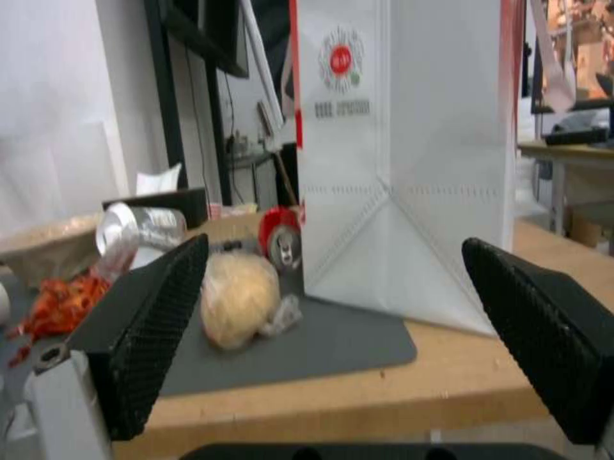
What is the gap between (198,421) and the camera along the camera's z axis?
0.731ft

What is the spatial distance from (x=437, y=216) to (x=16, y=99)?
107.2cm

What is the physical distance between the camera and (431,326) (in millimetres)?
293

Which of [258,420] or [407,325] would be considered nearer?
[258,420]

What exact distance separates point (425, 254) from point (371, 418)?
0.385ft

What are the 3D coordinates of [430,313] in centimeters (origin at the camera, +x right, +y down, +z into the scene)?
(11.0, 5.7, 28.3)

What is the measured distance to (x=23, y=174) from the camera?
2.798ft

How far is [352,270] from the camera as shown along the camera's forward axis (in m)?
0.32

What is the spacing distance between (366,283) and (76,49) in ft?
2.95

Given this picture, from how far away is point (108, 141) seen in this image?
80.1 centimetres

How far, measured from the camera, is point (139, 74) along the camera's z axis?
916mm

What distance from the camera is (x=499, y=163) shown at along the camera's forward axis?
232 mm

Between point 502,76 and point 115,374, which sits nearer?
point 115,374

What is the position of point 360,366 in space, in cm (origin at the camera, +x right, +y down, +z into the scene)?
(4.2, 8.4, 25.6)

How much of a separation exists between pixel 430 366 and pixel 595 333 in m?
0.19

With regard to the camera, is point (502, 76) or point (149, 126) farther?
point (149, 126)

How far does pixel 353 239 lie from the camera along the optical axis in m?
0.31

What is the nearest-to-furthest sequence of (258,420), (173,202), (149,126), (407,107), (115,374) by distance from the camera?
1. (115,374)
2. (258,420)
3. (407,107)
4. (173,202)
5. (149,126)

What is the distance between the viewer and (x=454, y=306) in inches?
10.59

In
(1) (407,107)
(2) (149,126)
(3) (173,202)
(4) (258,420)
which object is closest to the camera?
(4) (258,420)

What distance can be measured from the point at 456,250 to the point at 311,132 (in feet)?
0.52

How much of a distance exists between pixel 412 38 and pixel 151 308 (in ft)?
0.83

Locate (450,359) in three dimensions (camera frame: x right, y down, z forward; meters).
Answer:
(0.115, 0.078, 0.251)
